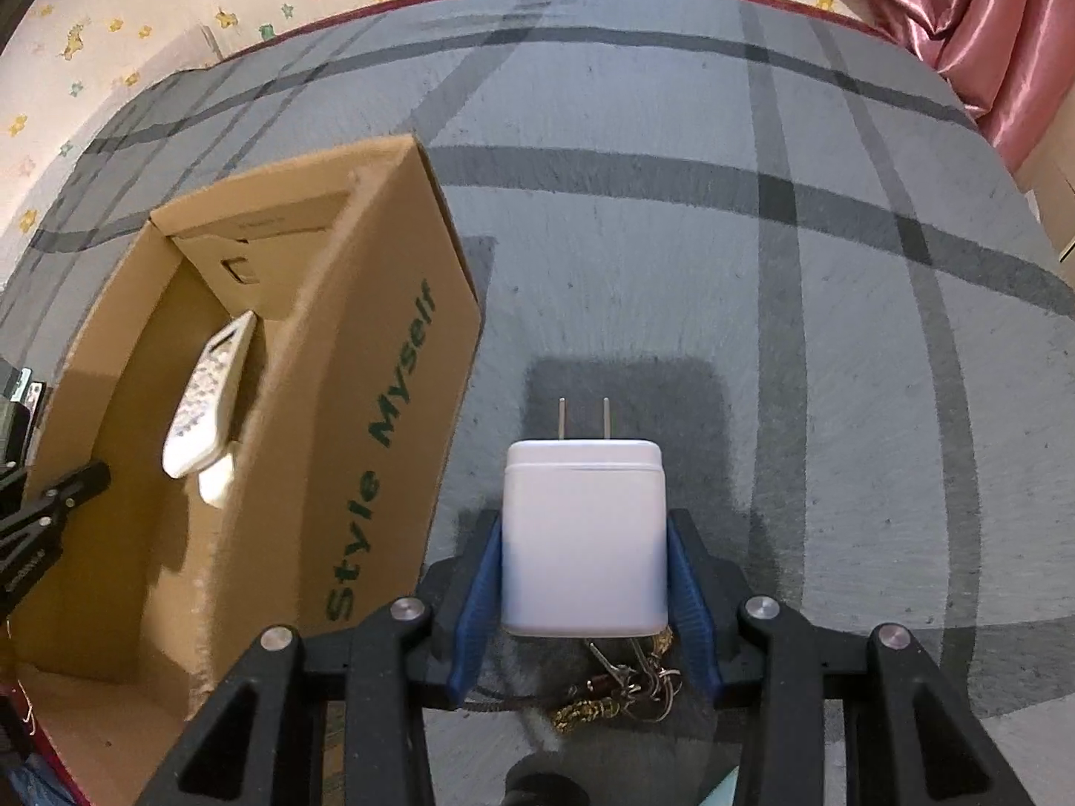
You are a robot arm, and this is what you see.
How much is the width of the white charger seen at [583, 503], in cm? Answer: Best guess: 4.0cm.
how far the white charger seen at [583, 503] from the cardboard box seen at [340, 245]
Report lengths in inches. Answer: ~3.9in
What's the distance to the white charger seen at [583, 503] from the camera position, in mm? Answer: Looks like 108mm.
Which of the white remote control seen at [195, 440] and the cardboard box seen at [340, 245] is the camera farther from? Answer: It would be the white remote control.
